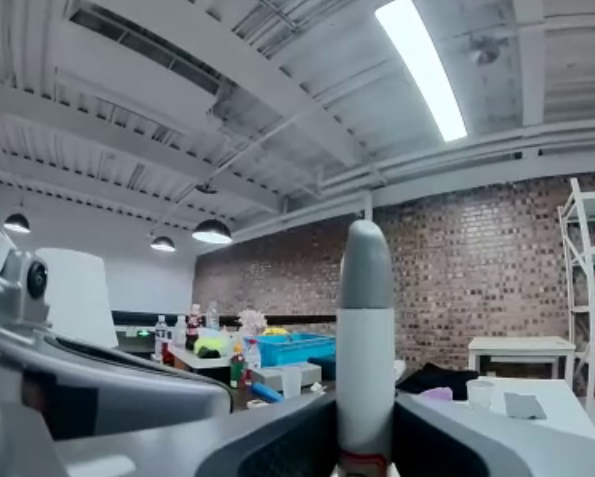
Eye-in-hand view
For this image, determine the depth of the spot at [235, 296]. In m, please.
4.647
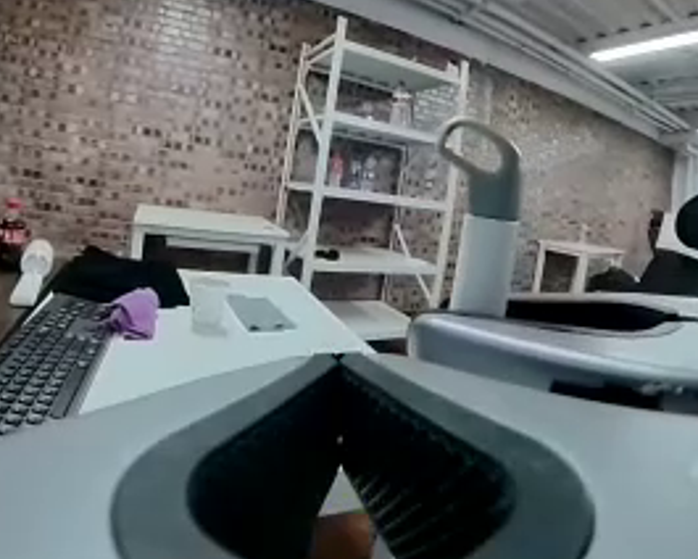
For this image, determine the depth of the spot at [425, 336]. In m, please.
0.144
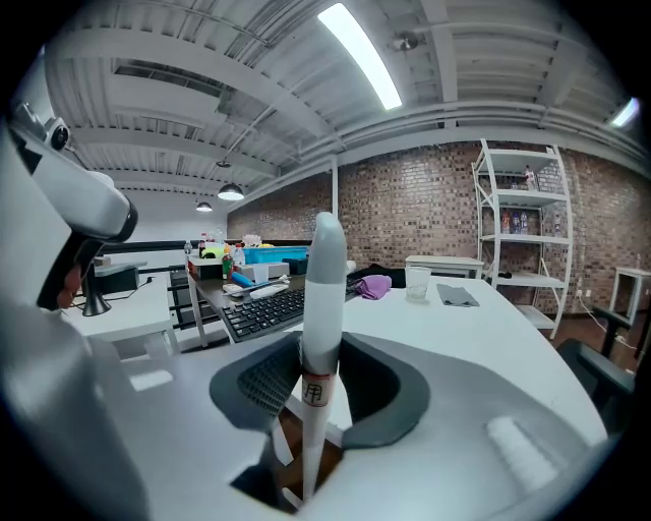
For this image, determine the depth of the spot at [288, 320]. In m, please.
0.276
